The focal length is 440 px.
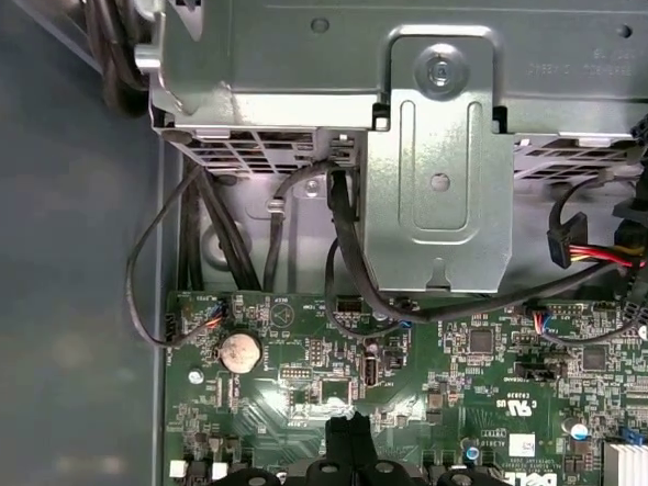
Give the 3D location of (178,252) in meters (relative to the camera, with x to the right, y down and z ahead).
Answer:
(-0.080, 0.005, 0.236)

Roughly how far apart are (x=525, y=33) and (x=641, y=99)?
44mm

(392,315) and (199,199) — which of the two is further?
(199,199)

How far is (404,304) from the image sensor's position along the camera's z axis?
219 mm

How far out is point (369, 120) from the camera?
0.478ft

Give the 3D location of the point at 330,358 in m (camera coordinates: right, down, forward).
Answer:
(0.003, 0.059, 0.223)

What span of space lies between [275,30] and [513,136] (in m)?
0.086

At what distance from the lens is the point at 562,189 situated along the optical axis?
236mm

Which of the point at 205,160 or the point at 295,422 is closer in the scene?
the point at 205,160

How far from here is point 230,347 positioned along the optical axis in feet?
0.710

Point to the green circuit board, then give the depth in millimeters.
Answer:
(293, 354), 223 millimeters

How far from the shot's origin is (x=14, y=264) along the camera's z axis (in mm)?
114

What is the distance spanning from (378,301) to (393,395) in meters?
0.084

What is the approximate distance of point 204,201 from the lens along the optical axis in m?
0.231

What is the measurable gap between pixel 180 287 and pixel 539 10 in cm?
19.9

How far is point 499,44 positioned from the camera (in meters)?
0.145

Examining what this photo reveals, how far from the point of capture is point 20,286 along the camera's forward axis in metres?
0.117
